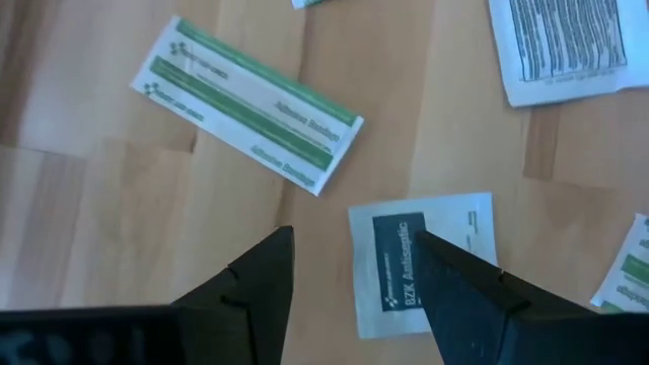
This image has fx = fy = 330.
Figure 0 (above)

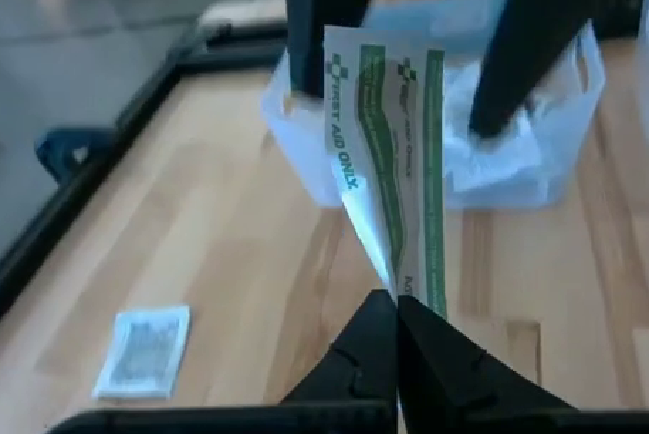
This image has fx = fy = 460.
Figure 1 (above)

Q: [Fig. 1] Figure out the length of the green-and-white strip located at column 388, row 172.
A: Estimated 0.056 m.
